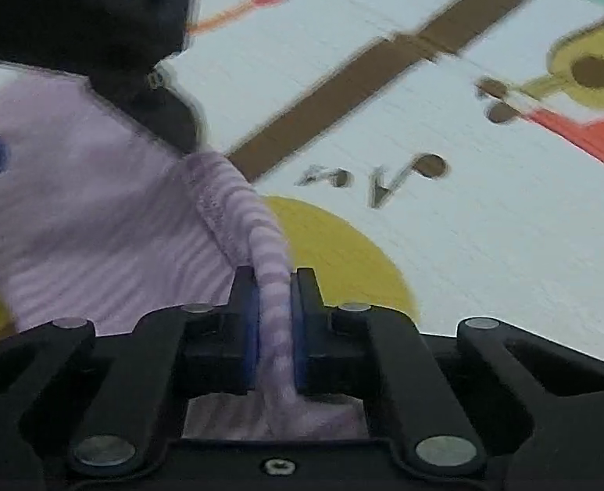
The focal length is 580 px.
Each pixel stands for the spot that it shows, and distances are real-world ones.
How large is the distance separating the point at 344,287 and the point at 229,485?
6.48 inches

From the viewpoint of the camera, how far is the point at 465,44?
30.2cm

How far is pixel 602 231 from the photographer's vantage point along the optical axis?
21.7 centimetres

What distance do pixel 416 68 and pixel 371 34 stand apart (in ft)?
0.124

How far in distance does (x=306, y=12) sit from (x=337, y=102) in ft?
0.266

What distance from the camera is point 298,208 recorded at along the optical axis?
0.240 metres

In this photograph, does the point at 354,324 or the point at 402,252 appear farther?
the point at 402,252

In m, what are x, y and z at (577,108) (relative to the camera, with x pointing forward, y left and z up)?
(0.267, -0.141, 0.064)

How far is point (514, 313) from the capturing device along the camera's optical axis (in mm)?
204

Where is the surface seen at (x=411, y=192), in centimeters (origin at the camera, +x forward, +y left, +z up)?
(23.7, -4.5, 2.1)

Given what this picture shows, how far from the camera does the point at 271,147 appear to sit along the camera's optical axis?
10.28 inches

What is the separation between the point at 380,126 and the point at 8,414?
224mm

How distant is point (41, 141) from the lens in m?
0.275

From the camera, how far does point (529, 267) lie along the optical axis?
0.699ft

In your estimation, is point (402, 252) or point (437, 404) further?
point (402, 252)

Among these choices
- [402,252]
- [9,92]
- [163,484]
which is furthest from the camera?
[9,92]

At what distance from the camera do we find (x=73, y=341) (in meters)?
0.081

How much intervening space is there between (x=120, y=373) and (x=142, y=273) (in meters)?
0.134

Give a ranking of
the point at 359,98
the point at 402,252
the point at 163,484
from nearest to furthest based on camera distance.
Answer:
the point at 163,484 → the point at 402,252 → the point at 359,98

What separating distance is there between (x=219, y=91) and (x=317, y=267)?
11.9 cm

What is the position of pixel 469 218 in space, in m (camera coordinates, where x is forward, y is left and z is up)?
(0.227, -0.067, 0.009)

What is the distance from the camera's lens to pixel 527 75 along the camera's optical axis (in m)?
0.284
